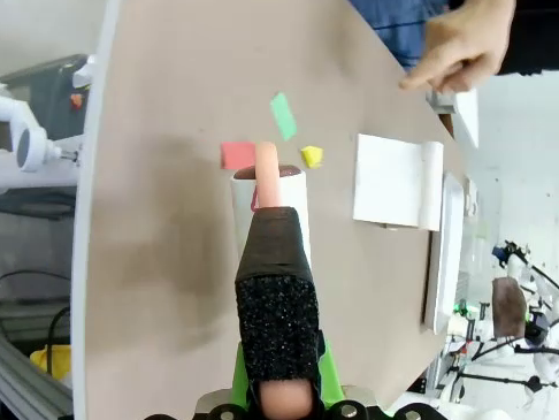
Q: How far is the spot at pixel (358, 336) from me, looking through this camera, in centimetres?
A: 53 cm
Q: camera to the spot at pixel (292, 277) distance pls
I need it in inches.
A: 4 in
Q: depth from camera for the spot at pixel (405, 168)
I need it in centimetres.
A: 49 cm
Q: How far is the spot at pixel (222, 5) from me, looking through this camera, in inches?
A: 11 in
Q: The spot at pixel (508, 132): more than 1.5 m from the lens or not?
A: yes
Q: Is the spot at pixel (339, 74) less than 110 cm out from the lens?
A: yes
